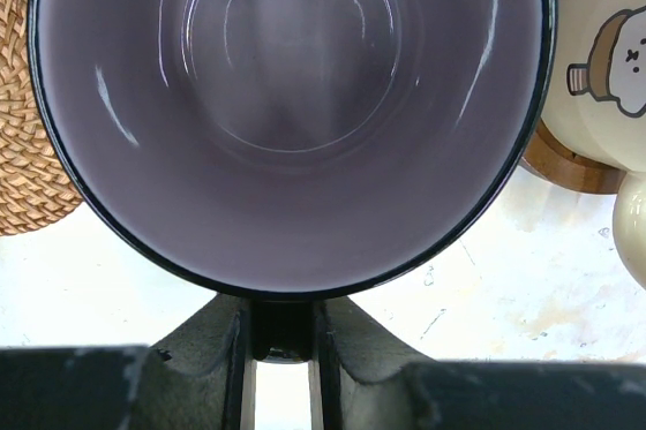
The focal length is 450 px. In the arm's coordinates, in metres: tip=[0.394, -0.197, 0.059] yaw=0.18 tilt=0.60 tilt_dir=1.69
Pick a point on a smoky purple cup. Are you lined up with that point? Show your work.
Smoky purple cup: at (288, 108)
Spot straight below the gripper: (285, 270)
Gap right in the image: about 0.002 m
Gap up in the image: about 0.051 m
Image right, in the arm's axes = (cos(yaw), sin(yaw)) = (cos(0.18), sin(0.18)) = (0.984, 0.179)
Image up, in the arm's axes = (-sin(yaw), cos(yaw)) = (-0.179, 0.984)
Move = gap right * image right + gap up * image up = 0.002 * (0.984, 0.179) + 0.051 * (-0.179, 0.984) = (-0.007, 0.051) m
New position = tip + move = (0.394, -0.197) + (-0.007, 0.051) = (0.387, -0.146) m
Distance to move = sqrt((-0.007)^2 + 0.051^2) = 0.051 m
Lined up (within 0.02 m)? 0.051 >= 0.02, so no
